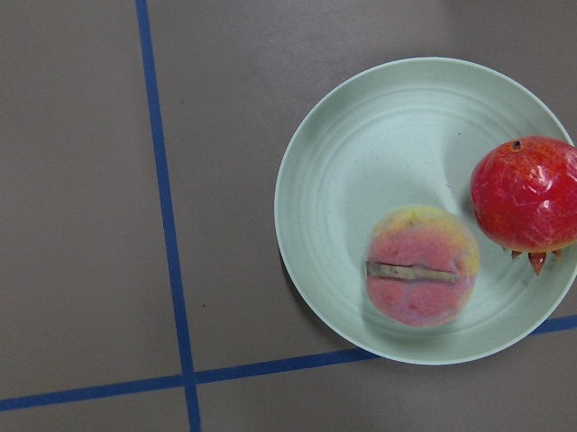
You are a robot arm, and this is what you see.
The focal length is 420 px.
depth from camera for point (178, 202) About 35.0 centimetres.
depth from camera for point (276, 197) About 31.5 centimetres.
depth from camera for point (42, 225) About 35.7 centimetres.
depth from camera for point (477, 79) About 31.7 centimetres.
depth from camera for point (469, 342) About 30.6 centimetres.
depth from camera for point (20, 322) About 35.5 centimetres.
